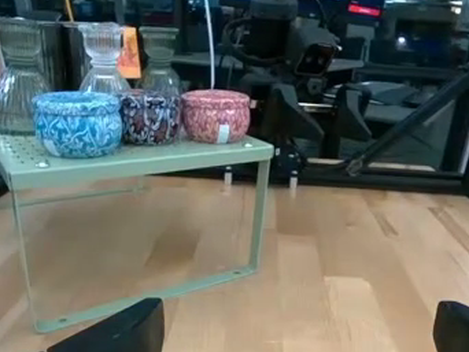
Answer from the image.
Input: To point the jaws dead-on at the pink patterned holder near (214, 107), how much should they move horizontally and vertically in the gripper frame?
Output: 47 mm to the left, 34 mm up
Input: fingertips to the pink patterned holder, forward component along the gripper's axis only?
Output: 298 mm
